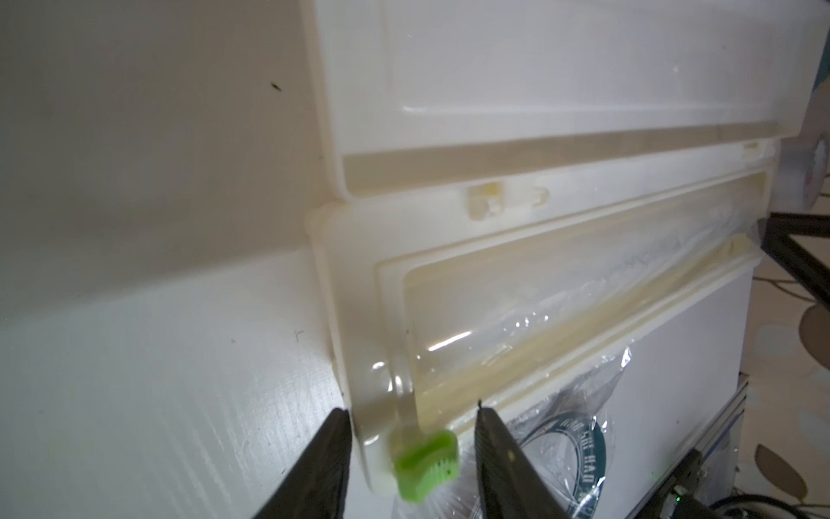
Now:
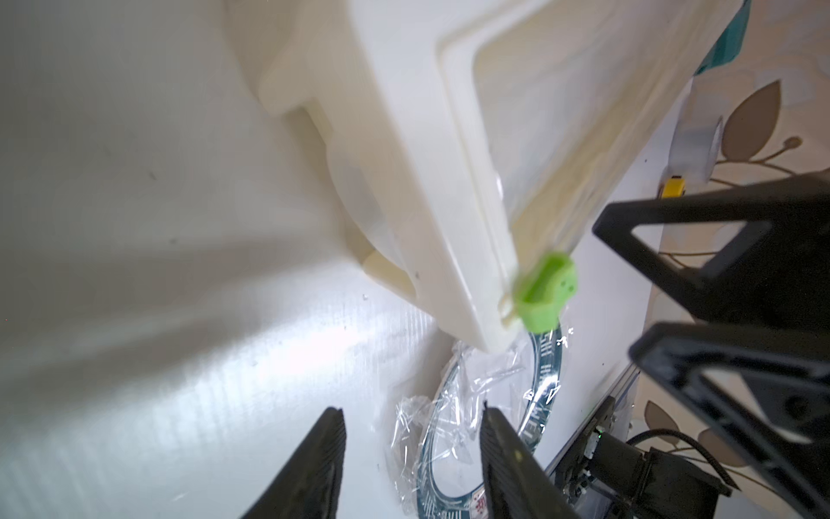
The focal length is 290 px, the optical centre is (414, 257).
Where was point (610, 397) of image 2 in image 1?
[694, 451]
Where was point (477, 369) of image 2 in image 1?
hidden
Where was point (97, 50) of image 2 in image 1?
[234, 397]
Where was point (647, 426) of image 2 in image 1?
[760, 471]
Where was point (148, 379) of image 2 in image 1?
out of view
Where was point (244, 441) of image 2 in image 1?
out of view
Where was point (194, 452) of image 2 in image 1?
out of view
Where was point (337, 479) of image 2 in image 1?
on the gripper
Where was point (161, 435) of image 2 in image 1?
out of view
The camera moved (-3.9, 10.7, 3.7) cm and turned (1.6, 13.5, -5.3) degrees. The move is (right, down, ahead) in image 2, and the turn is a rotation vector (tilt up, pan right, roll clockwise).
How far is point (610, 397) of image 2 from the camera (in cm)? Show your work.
In image 1: (694, 451)
Lens distortion: small, but non-square pixels can throw off triangulation
Depth ≈ 49.2 cm
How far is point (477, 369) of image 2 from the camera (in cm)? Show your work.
In image 1: hidden, so can't triangulate
Depth ≈ 21.9 cm
